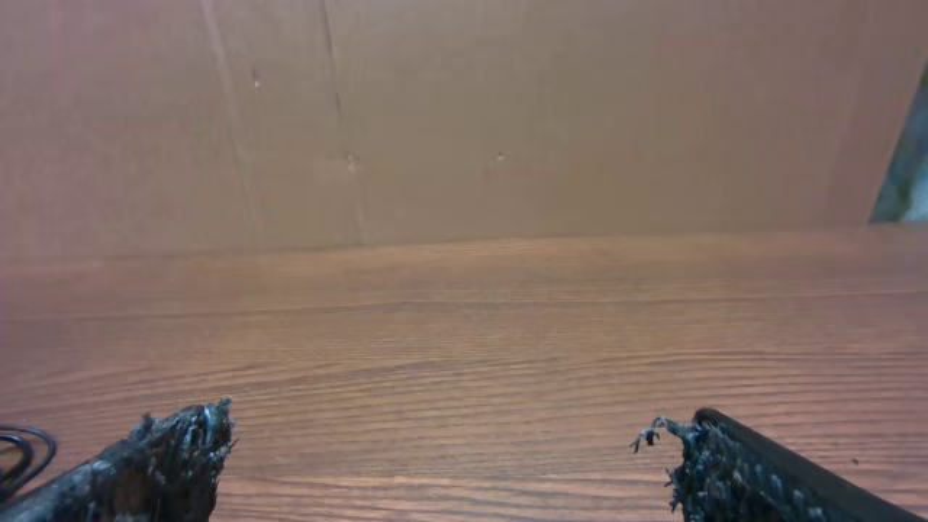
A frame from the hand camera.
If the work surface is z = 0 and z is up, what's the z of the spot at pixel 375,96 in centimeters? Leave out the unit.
19.5
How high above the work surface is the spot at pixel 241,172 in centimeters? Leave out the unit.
11.3
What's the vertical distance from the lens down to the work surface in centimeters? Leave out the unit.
25.6
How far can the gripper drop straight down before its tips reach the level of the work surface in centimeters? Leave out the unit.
18.4
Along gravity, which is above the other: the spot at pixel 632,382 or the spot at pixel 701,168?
spot at pixel 701,168
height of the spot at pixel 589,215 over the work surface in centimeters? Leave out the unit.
2.7
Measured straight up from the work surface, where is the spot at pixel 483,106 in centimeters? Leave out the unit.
17.4
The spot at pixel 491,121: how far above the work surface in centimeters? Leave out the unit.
15.6
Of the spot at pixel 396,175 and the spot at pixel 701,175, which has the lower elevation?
spot at pixel 701,175
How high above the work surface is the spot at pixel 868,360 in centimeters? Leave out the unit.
0.0
